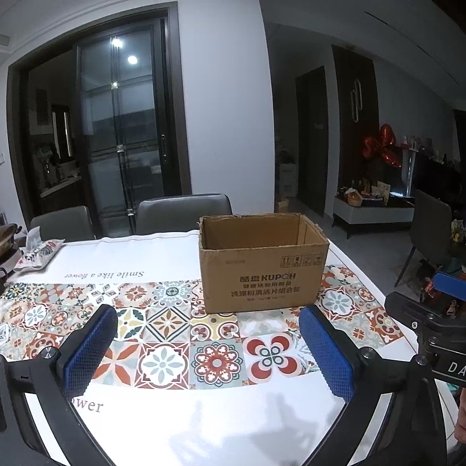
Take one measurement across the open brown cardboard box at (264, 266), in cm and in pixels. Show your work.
Real size: about 20.6 cm
Opposite edges: (262, 214), (266, 310)
Size in pixels = sqrt((266 - 262)^2 + (310 - 214)^2) = 96 px
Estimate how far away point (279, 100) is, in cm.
302.7
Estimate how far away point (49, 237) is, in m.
0.84
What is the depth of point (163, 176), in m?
1.53
